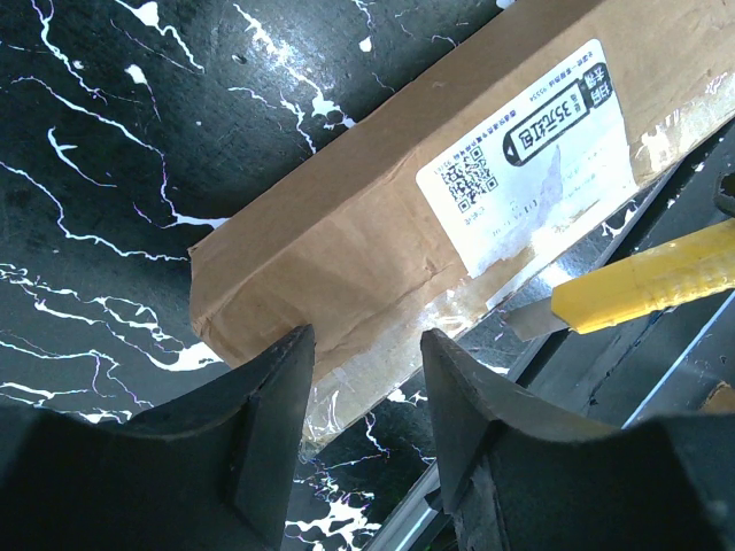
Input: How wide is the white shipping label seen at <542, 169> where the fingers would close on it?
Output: roughly 7.5 centimeters
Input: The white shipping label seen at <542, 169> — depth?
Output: roughly 15.3 centimeters
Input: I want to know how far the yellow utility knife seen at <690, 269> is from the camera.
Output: roughly 13.1 centimeters
